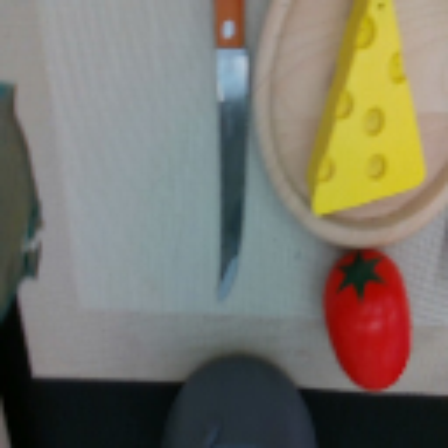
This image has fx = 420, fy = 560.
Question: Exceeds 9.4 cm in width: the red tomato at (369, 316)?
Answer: No

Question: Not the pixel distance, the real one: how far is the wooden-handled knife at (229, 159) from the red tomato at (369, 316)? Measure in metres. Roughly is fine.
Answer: 0.11 m

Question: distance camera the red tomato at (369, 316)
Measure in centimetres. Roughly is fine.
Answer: 25 cm

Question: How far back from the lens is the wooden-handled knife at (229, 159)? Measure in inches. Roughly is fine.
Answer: 10 in

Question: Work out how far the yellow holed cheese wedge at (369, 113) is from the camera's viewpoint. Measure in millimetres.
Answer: 222 mm

